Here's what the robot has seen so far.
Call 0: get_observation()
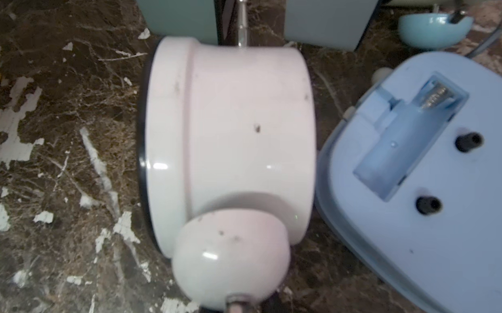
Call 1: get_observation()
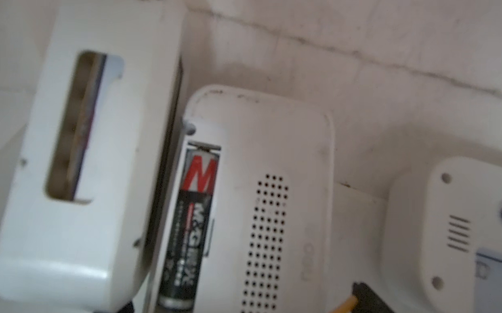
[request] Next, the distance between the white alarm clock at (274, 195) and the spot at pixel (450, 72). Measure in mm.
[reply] 79 millimetres
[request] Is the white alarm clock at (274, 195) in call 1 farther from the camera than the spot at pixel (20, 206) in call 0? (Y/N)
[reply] N
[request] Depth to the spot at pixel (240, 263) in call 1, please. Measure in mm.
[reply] 76 millimetres
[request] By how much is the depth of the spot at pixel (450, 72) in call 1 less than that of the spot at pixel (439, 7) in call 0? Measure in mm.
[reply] 47 millimetres
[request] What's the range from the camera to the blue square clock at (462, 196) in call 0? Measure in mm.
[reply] 108 millimetres
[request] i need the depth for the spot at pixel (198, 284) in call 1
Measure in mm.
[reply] 75 millimetres
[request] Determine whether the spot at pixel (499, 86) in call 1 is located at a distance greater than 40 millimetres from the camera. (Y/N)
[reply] Y
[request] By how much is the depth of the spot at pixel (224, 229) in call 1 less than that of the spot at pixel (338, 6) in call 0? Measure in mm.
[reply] 47 millimetres
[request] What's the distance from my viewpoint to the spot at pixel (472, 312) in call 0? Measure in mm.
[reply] 100 millimetres
